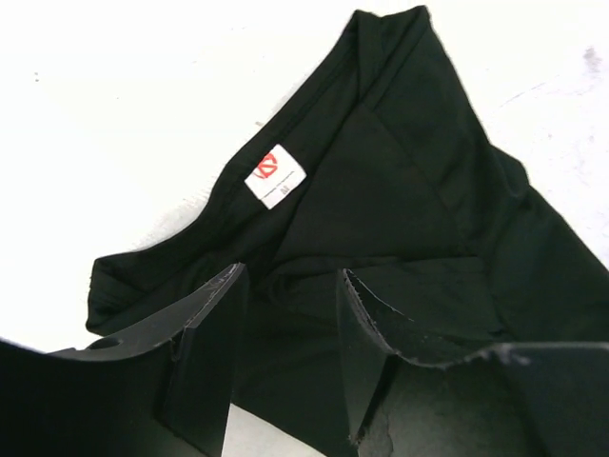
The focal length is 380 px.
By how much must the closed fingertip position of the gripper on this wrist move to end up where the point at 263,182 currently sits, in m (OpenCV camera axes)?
(-0.018, -0.046, 0.065)

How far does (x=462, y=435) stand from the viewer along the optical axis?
0.04 metres

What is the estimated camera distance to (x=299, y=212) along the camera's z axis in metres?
0.22

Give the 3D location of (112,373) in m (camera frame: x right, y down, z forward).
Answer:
(-0.025, 0.019, 0.050)

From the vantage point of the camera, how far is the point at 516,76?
0.26 metres

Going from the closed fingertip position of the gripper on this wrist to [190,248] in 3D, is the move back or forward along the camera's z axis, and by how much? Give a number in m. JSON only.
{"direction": "forward", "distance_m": 0.055}

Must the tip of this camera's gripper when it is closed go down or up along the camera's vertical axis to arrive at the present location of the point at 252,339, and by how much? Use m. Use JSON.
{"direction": "down", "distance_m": 0.045}

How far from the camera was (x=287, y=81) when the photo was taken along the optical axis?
8.56 inches

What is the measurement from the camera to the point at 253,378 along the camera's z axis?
222 mm

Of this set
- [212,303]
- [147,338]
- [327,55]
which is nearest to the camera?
[147,338]

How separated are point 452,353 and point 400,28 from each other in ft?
0.71

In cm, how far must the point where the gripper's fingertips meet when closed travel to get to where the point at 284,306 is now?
7.7

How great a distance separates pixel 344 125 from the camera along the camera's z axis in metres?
0.22

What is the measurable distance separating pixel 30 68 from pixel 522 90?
29.9 centimetres

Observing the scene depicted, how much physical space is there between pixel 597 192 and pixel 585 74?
88 millimetres

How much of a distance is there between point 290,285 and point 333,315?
0.110 feet

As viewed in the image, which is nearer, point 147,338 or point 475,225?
point 147,338

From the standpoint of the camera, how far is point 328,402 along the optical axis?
237mm

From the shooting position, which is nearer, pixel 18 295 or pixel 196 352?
pixel 196 352

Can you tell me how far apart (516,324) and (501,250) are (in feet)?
0.19

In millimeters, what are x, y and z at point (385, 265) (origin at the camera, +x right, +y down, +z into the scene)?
(52, 20, 234)

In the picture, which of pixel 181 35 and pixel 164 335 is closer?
pixel 164 335

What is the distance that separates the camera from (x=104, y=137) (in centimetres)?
19.6

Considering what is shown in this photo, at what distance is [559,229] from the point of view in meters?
0.27

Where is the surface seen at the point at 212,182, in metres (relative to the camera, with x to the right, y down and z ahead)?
(-0.051, -0.028, 0.211)

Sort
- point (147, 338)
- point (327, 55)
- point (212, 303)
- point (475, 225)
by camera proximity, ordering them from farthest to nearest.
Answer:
point (475, 225) → point (327, 55) → point (212, 303) → point (147, 338)

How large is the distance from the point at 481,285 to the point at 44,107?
27.9 centimetres
